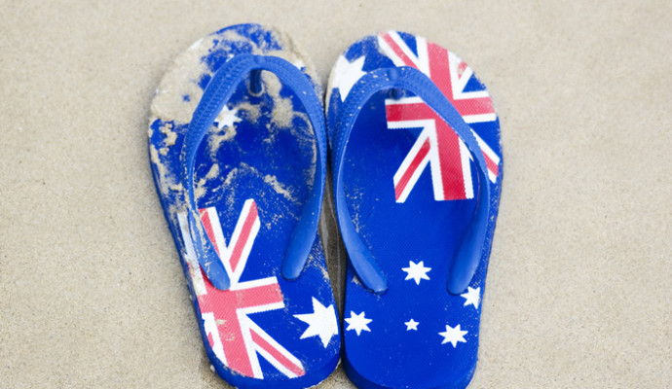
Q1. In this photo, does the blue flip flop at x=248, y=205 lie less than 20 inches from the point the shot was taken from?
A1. no

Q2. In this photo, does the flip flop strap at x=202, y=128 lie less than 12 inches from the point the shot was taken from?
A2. no

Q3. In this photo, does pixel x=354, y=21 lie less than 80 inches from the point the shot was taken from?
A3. yes

